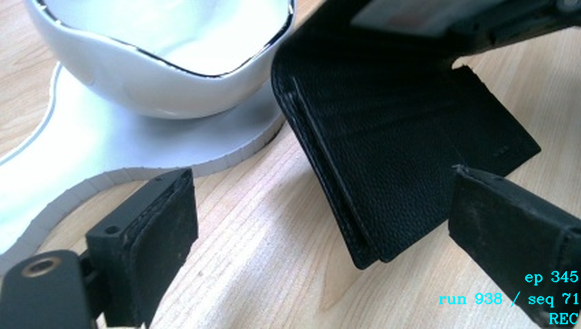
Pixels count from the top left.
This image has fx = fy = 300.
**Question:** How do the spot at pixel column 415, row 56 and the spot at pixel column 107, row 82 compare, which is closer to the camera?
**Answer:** The spot at pixel column 107, row 82, I think.

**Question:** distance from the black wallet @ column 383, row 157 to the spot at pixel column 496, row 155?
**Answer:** Just about 4.0 inches.

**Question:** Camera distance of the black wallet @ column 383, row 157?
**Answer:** About 5.6 inches from the camera.

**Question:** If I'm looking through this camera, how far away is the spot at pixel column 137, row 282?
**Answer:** Its depth is about 2.6 inches.

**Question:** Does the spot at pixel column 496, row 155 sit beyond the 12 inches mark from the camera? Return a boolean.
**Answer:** false

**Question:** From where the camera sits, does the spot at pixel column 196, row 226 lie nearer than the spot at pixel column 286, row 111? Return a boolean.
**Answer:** true

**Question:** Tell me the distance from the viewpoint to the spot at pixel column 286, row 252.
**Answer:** About 6.7 inches.

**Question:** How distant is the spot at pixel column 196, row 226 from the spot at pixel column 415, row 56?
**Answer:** Straight line: 6.1 inches.

